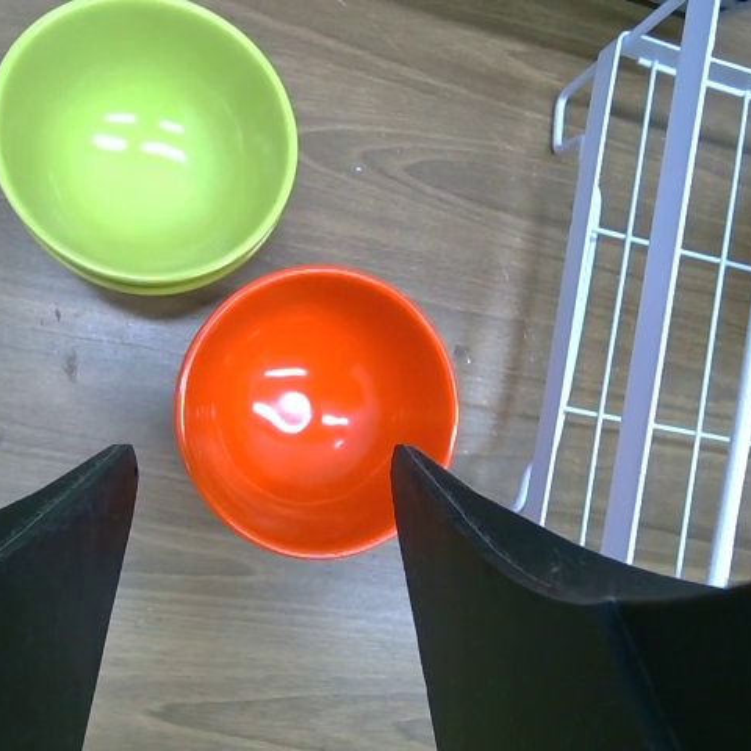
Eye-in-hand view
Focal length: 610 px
[request] Using clock directions with 12 straight ahead, is the lime bowl near column 144, row 133 nearer 3 o'clock or 9 o'clock for someone behind the camera facing the same way?
[reply] 9 o'clock
[request] To set a cup down right next to the dish rack near column 700, row 441, which side of the image should it go on, left or right?
[reply] Right
